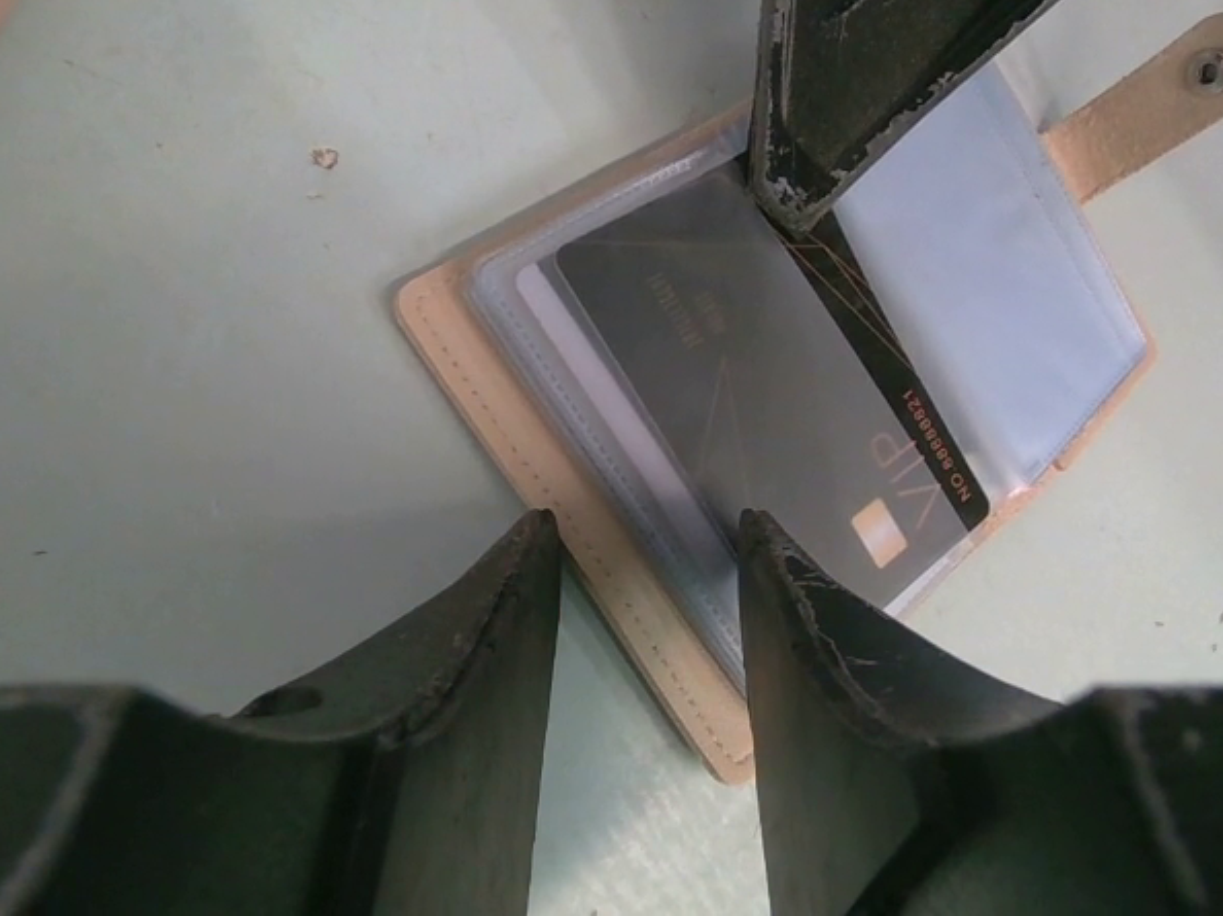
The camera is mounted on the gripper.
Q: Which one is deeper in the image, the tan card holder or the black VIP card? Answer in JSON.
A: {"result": "tan card holder"}
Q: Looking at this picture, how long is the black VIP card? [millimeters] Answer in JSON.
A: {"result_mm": 87}
